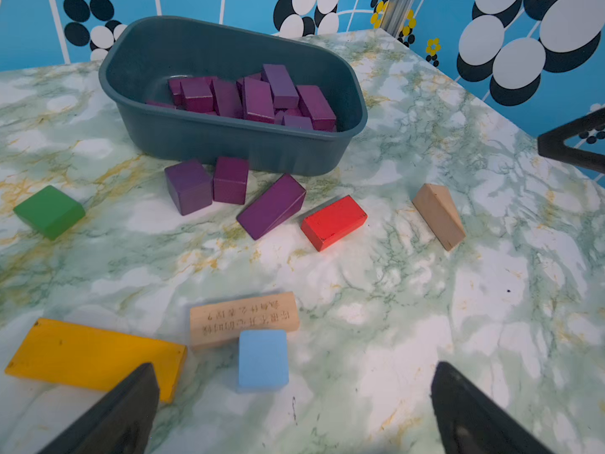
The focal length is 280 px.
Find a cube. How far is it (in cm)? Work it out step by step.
Position in the image: (263, 364)
Endpoints: (238, 361), (288, 360)
Apparent size = sqrt((288 - 238)**2 + (361 - 360)**2) = 50 px
Actual size ~ 3.1 cm
Depth = focal length * actual size / apparent size = 280 * 3.1 / 50 = 17.4 cm
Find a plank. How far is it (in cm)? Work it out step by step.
Position in the image: (82, 355)
Endpoints: (20, 346), (180, 373)
Apparent size = sqrt((180 - 20)**2 + (373 - 346)**2) = 162 px
Actual size ~ 9.3 cm
Depth = focal length * actual size / apparent size = 280 * 9.3 / 162 = 16.1 cm
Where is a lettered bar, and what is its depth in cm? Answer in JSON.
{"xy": [243, 318], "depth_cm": 19.9}
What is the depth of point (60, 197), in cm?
21.9
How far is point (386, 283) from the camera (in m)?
0.256
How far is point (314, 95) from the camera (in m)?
0.319
